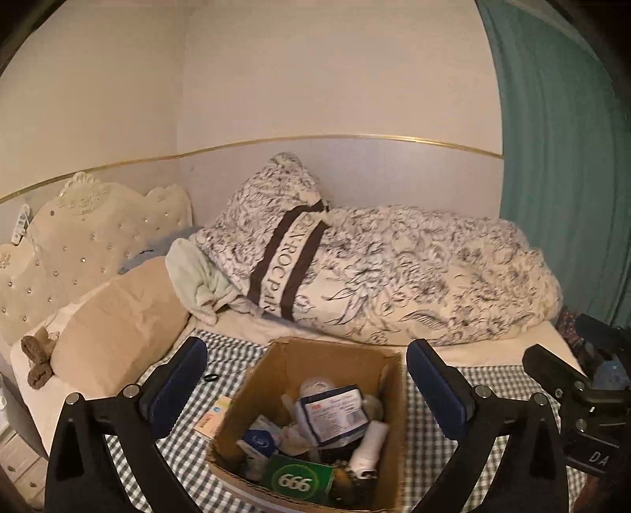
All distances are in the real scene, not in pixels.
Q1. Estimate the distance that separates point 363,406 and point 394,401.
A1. 0.056 meters

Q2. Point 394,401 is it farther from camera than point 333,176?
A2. No

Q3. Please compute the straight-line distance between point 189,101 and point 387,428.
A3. 1.982 meters

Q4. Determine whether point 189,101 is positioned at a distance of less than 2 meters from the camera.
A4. Yes

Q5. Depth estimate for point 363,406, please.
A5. 0.350 meters

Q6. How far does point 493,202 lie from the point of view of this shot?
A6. 0.968 meters

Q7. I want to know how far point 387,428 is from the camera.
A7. 0.302 meters

